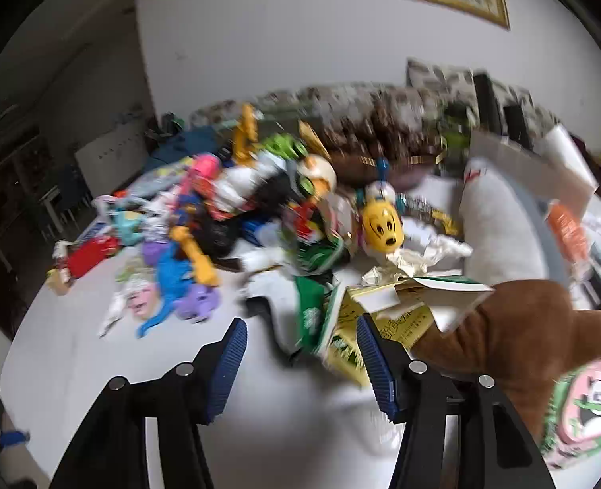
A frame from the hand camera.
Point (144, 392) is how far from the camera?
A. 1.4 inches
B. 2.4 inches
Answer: B.
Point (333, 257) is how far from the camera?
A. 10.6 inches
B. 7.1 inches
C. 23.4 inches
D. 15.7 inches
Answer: B.
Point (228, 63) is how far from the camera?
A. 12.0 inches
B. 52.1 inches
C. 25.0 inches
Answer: B.
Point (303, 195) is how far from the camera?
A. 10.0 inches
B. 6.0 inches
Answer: A.
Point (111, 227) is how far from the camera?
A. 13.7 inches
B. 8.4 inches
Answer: A.
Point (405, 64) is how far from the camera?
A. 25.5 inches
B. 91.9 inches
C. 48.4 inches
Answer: C.
